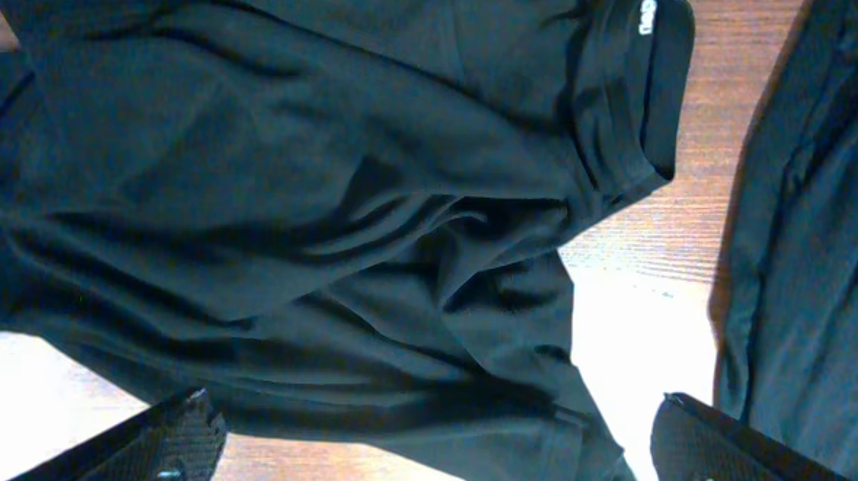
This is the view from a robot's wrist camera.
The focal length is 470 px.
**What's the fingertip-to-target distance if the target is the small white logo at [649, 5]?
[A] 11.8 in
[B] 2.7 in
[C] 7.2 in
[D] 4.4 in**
A

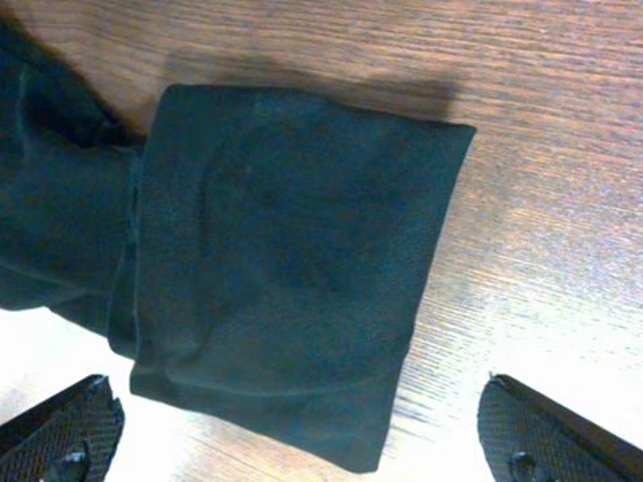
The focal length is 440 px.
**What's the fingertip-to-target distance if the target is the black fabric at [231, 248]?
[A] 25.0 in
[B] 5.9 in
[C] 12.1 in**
B

